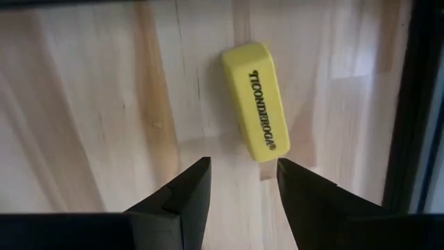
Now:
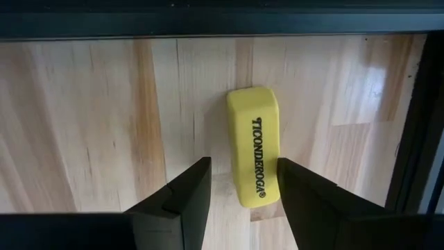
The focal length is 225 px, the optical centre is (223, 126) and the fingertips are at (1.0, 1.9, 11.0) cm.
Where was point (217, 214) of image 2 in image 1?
[227, 174]
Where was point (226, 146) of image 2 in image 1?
[230, 105]
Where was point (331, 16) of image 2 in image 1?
out of view
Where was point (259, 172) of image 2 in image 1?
[265, 125]
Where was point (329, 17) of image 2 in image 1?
out of view
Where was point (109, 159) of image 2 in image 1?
[119, 122]
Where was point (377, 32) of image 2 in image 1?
out of view
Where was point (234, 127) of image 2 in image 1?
[234, 85]
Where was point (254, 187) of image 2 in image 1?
[263, 141]
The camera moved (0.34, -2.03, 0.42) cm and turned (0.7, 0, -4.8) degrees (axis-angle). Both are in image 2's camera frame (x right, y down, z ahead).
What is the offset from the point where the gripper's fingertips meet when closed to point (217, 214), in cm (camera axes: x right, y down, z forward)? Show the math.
In image 1: (227, 174)
Lens distortion: small
Corrected for the turn = (227, 174) rotated by (-0.7, 0, 4.8) degrees = (223, 177)
Disparity in y = 177 - 214 = -37 px
Pixels from centre = 177 - 126 = 51 px
Depth = (focal length * move down - pixels from centre * move ahead) / disparity = (225 * (-2.03) - 51 * 0.42) / (-37) = (-456.75 - 21.42) / (-37) = -478.17 / (-37) = 12.9 cm
Right of the camera = (x - centre x) * depth / focal length = (217 - 223) * 12.9 / 225 = -0.3 cm
Down from the camera = (y - centre y) * depth / focal length = (214 - 126) * 12.9 / 225 = 5.0 cm
From the fingertips = (right, down, depth) - fingertips = (-0.3, 5.0, 12.9) - (1.0, 1.9, 11.0) = (-1.3, 3.1, 1.9) cm
Between the fingers? no
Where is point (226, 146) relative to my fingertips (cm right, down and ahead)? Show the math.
In image 1: (230, 105)
Lens distortion: small
Corrected for the turn = (230, 105) rotated by (-0.7, 0, 4.8) degrees = (232, 108)
Disparity in y = 108 - 146 = -38 px
Pixels from centre = 108 - 126 = -18 px
Depth = (focal length * move down - pixels from centre * move ahead) / disparity = (225 * (-2.03) - (-18) * 0.42) / (-38) = (-456.75 - (-7.56)) / (-38) = -449.19 / (-38) = 11.8 cm
Right of the camera = (x - centre x) * depth / focal length = (226 - 223) * 11.8 / 225 = 0.2 cm
Down from the camera = (y - centre y) * depth / focal length = (146 - 126) * 11.8 / 225 = 1.0 cm
From the fingertips = (right, down, depth) - fingertips = (0.2, 1.0, 11.8) - (1.0, 1.9, 11.0) = (-0.8, -0.9, 0.8) cm
Between the fingers? maybe
